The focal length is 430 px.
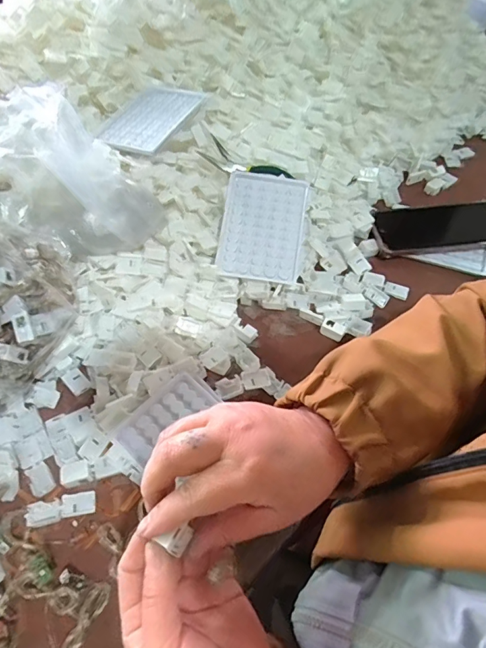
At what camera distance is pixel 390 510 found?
28.5 cm

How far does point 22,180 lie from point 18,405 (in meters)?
0.234

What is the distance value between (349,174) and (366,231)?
9.0 centimetres

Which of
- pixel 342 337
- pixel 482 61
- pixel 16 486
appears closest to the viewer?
pixel 16 486

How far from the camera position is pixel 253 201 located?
20.20 inches

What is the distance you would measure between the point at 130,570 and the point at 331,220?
1.472 ft

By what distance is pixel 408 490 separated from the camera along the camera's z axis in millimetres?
279

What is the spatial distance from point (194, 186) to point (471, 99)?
1.783ft

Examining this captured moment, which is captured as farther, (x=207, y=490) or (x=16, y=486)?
(x=16, y=486)

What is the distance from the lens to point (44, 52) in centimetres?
54.9

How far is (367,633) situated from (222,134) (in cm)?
51.3

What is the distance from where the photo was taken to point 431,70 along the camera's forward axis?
2.324ft

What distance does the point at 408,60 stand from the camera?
694mm

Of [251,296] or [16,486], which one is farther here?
[251,296]

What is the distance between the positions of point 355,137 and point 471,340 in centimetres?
41.1

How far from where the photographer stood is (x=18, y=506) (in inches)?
14.87

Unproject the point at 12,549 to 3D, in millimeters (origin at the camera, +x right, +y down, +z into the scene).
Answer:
(-190, 186, 353)

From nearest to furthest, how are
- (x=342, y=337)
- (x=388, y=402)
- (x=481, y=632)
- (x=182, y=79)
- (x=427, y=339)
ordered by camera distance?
(x=481, y=632)
(x=388, y=402)
(x=427, y=339)
(x=342, y=337)
(x=182, y=79)

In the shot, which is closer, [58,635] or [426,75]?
[58,635]

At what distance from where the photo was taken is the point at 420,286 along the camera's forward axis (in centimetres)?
52.4

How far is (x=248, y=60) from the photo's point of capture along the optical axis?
0.628 m

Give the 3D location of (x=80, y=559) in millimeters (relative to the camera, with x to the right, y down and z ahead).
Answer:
(-134, 195, 354)

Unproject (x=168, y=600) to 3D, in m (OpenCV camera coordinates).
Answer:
(-0.041, 0.151, 0.234)
